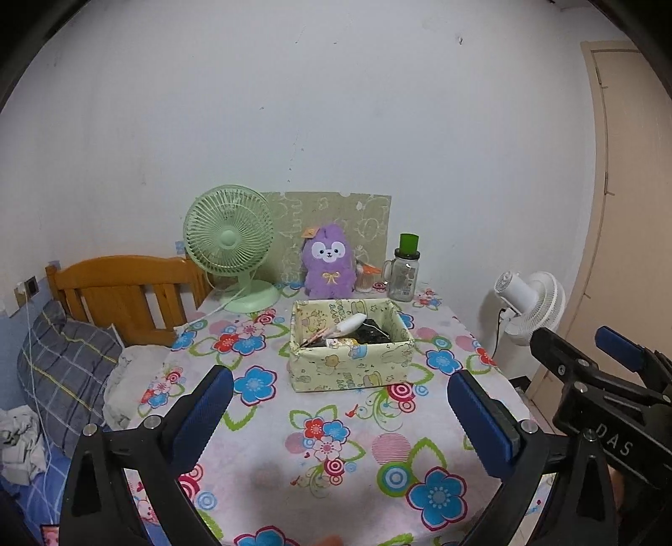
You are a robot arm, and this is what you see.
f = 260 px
Query: The green lid is the target. Which way does the wooden bed headboard near (122, 290) have to move in the image to reach it, right or left?
1) right
2) left
Result: 1
Query: Looking at the pale yellow patterned box near (351, 361), would the purple plush toy have to come closer to the camera or go farther from it to end up there?
1) closer
2) farther
Result: 1
Query: Holding the camera still, in which sideways direction must the white floor fan near (529, 307) be moved to be centred in the image?
1) left
2) right
Result: 1
Query: Horizontally in the photo, is the path from the white floor fan near (529, 307) to the purple plush toy to the right or to the left?
1) right
2) left
Result: 2
Query: Quick one: in the image, is the small orange-topped cup right of the green desk fan near (229, 248) or left of it?
1) left
2) right
Result: 2
Query: Can you tell me if the pale yellow patterned box near (351, 361) is too wide for a gripper that opens to 13 centimetres?
1) No
2) Yes
Result: 2
Query: What depth direction, closer to the camera or farther from it, takes the pale yellow patterned box near (351, 361) to the white floor fan near (529, 307)?
1) closer
2) farther
Result: 2
Query: Compared to the pale yellow patterned box near (351, 361), does the wooden bed headboard near (122, 290) lie to the left or the right in this wrist-camera image?
1) right
2) left
Result: 2
